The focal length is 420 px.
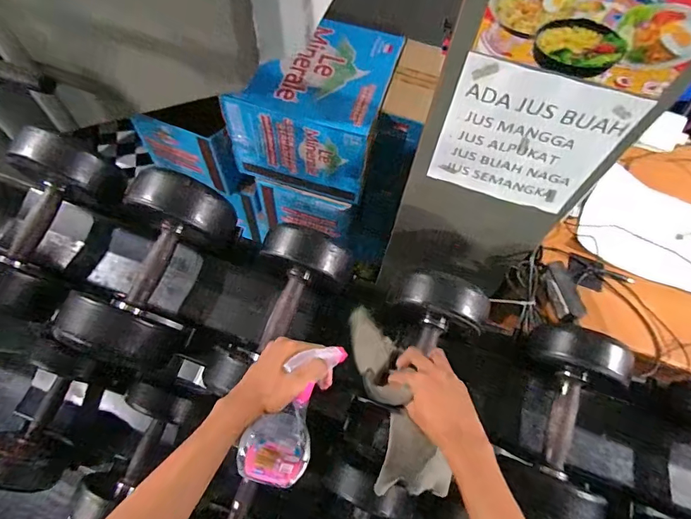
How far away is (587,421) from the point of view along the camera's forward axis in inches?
24.11

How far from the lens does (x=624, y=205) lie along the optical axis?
2.940 ft

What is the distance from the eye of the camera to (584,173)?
570 mm

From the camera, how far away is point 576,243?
82.3 cm

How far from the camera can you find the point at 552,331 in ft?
1.942

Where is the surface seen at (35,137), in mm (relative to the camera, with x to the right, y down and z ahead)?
(-455, -178, 614)

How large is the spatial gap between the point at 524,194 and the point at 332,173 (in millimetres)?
518

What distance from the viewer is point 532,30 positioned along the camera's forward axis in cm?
43.5

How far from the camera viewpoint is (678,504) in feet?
1.850

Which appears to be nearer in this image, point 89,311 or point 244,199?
point 89,311

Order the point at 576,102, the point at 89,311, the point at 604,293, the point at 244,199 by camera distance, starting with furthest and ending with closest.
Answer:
the point at 244,199
the point at 604,293
the point at 89,311
the point at 576,102

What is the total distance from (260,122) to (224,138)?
17.9cm

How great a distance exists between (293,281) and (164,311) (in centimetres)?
21.6

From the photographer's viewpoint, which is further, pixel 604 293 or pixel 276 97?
pixel 276 97

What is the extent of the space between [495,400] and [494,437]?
0.167ft

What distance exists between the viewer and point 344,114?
0.926 m

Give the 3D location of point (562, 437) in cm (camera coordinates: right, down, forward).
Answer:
(28.9, 23.7, 55.7)

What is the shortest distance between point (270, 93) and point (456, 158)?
1.626 ft

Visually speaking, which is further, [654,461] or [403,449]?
[654,461]

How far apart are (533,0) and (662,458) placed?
2.052 ft

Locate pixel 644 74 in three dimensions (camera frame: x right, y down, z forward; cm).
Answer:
(31.1, -19.3, 43.6)

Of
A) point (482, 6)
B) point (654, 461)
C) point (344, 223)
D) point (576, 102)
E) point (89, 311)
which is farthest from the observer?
point (344, 223)

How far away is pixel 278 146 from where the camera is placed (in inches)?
39.45
